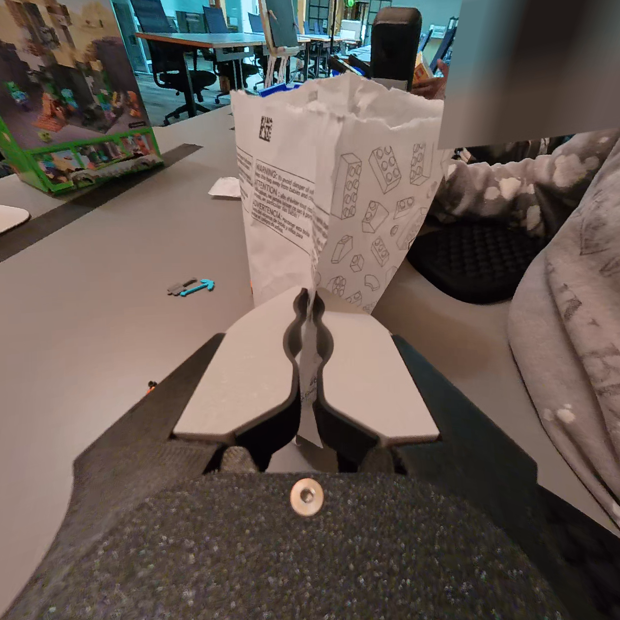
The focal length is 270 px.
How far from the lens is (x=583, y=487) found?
180 millimetres

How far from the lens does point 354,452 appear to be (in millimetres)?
70

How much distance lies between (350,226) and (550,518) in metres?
0.19

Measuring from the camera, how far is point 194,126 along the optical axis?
2.363ft

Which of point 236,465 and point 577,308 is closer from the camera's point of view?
point 236,465

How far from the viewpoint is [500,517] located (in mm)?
50

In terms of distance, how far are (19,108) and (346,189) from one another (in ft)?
1.60

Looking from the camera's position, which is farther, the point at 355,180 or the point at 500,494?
the point at 355,180

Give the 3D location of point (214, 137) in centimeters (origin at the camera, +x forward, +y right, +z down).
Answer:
(65.8, -23.2, -42.0)

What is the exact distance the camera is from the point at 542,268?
26.6cm

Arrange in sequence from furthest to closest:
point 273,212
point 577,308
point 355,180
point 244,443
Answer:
point 577,308 → point 273,212 → point 355,180 → point 244,443

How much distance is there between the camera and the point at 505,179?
0.37m

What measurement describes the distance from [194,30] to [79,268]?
6.30 m

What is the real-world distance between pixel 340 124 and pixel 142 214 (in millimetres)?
384

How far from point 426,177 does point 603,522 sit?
234 mm

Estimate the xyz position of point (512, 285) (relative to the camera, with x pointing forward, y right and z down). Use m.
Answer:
(0.303, 0.227, -0.028)

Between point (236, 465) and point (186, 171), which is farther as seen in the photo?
point (186, 171)

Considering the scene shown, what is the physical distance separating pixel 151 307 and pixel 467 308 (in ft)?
1.07

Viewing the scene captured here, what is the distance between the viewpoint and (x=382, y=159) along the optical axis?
10.9 centimetres

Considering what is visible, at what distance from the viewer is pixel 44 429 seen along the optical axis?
18.2cm

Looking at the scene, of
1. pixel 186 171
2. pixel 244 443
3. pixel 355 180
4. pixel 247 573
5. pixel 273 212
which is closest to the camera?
pixel 247 573

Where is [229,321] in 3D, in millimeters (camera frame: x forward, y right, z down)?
(258, -77, 10)

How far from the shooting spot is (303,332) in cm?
13.5
